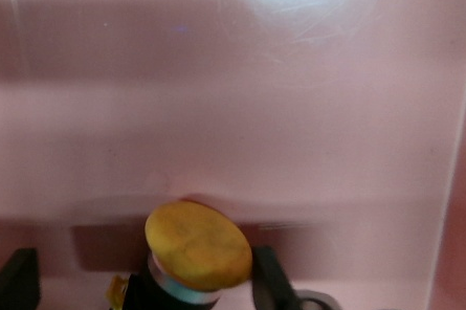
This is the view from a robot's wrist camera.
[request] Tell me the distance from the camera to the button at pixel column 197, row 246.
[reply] 14 centimetres
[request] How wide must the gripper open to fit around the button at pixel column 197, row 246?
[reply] 4 centimetres
